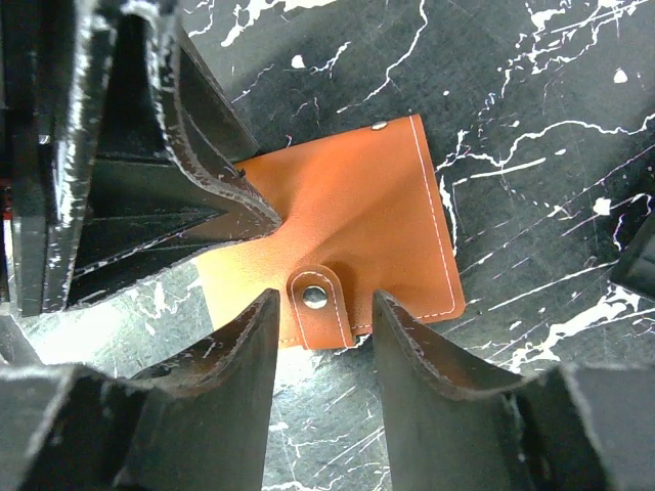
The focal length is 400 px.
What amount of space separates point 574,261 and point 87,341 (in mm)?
228

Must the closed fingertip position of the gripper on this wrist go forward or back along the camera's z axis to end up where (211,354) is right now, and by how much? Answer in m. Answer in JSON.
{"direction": "back", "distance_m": 0.062}

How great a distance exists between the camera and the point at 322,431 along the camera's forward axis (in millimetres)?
182

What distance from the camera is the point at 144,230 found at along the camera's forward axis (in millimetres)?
112

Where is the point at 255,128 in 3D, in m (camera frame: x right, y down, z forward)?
(-0.034, -0.054, 0.177)

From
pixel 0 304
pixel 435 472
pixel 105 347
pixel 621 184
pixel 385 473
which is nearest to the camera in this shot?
pixel 435 472

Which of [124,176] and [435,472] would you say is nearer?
[435,472]

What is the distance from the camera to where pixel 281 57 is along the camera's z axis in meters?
0.172

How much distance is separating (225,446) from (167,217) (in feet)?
0.227

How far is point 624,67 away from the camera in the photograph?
0.489 feet

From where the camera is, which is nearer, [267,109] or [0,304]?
[0,304]

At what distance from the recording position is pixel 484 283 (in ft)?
0.539

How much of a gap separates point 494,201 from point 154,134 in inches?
5.17

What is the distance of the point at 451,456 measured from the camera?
61 mm

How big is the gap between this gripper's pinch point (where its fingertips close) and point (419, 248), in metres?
0.040

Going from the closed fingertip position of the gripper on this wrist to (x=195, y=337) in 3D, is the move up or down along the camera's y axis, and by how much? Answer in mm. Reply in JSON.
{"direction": "down", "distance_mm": 22}

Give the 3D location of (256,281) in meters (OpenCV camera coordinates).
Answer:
(-0.032, 0.013, 0.169)

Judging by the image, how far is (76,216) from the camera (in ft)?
0.240

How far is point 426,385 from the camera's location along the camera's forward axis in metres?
0.068

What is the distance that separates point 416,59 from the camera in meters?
0.162

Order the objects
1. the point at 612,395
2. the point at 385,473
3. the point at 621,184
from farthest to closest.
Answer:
the point at 385,473 > the point at 621,184 > the point at 612,395

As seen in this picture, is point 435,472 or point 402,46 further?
point 402,46

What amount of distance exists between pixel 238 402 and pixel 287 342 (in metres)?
0.086

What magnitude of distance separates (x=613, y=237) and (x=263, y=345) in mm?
139

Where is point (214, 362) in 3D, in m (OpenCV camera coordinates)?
(-0.024, 0.023, 0.082)

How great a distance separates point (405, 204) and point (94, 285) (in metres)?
0.107

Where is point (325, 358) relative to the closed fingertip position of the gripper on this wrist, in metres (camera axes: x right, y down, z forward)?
(-0.001, 0.029, 0.030)
